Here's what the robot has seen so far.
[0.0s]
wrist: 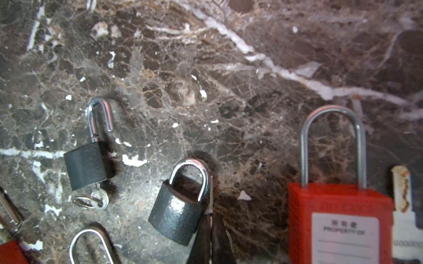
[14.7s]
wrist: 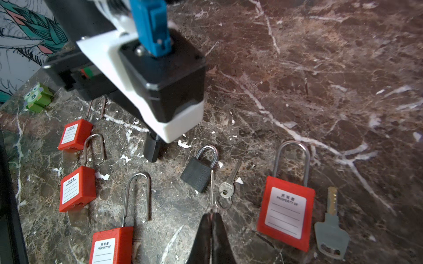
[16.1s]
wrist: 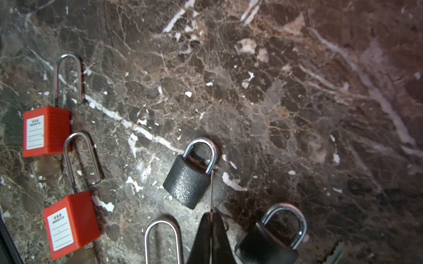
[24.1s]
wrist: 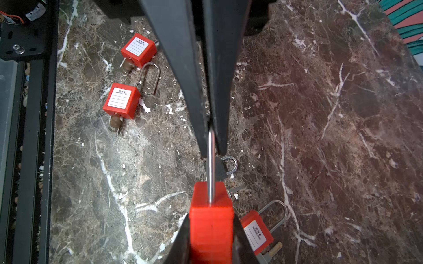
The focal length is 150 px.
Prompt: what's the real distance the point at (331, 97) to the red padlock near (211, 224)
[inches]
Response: 13.0 in

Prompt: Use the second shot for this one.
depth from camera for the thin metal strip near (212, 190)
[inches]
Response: 6.6 in

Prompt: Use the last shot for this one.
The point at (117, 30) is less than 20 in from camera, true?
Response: yes

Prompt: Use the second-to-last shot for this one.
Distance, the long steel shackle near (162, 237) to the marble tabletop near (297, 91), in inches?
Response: 6.2 in

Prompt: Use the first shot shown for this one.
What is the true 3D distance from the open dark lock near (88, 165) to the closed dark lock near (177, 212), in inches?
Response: 3.0 in

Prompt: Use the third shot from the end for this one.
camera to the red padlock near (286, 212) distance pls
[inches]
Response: 4.9 in

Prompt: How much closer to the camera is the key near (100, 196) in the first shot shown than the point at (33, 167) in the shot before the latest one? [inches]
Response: 2.6 in

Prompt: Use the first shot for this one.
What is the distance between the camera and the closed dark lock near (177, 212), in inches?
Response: 3.7 in

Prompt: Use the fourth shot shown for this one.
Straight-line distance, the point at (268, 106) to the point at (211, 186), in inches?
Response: 9.1 in

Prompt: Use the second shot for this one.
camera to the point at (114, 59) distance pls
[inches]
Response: 2.7 in

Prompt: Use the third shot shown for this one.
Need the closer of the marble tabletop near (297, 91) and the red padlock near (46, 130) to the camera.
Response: the marble tabletop

